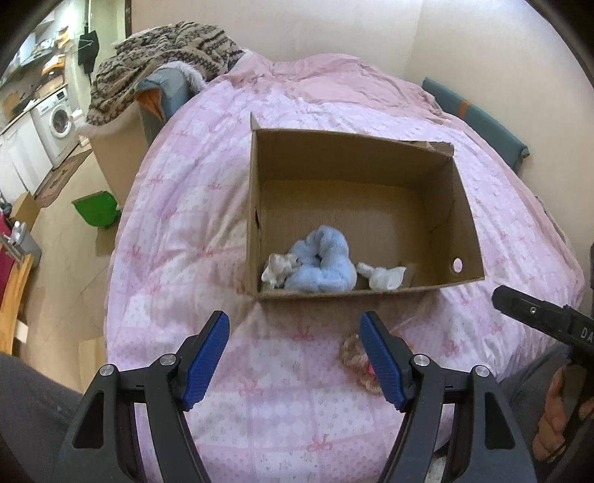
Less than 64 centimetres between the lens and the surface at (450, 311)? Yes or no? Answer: Yes
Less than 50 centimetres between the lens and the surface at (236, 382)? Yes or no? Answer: Yes
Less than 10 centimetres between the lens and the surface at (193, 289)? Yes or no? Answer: No
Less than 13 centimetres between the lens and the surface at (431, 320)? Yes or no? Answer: No
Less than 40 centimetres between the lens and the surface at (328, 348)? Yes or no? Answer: Yes
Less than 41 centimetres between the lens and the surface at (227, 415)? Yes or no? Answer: Yes
